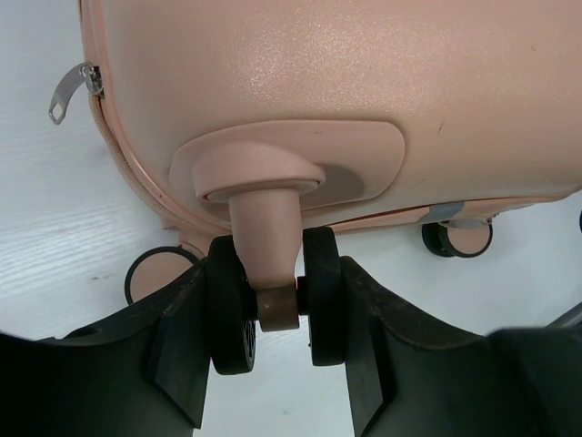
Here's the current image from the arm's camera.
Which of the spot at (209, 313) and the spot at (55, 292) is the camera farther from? the spot at (55, 292)
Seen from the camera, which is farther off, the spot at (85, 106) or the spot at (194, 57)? the spot at (85, 106)
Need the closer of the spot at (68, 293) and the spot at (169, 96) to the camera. the spot at (169, 96)
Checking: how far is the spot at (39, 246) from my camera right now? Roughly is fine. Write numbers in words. twenty-six centimetres
